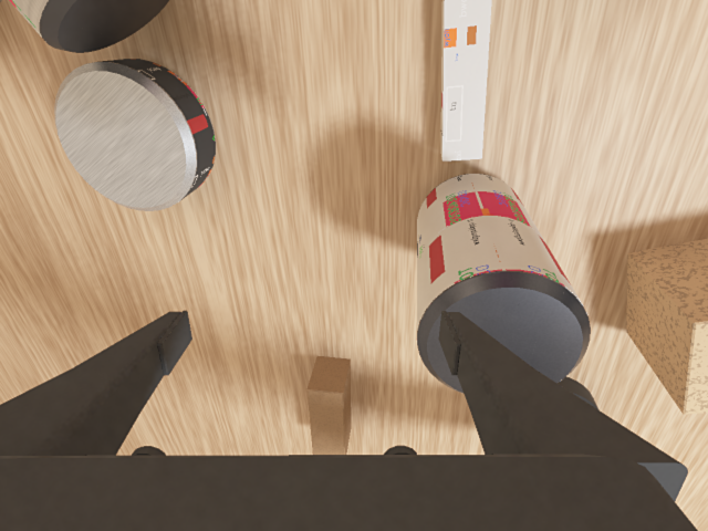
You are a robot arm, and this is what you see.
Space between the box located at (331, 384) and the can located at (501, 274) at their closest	12.0 centimetres
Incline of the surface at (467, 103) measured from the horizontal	0°
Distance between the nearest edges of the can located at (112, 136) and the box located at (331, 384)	16.5 centimetres
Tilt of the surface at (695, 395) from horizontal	0°
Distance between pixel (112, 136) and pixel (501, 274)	22.2 centimetres
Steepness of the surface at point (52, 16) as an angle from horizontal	47°
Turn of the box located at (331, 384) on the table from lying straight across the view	90°
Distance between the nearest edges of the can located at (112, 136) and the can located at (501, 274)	13.6 centimetres
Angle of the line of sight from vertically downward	32°
